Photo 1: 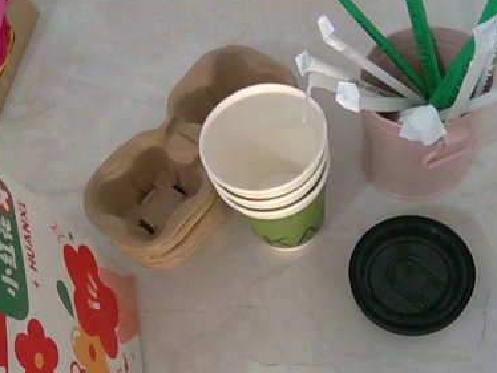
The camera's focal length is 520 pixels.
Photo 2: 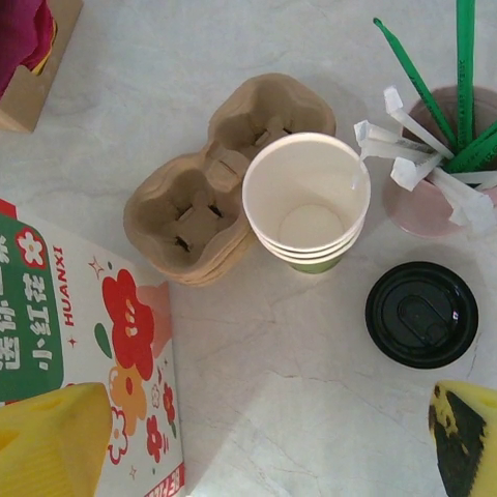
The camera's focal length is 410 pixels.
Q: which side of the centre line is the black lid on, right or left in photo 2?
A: Right
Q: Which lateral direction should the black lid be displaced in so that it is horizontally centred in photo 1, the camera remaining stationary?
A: Left
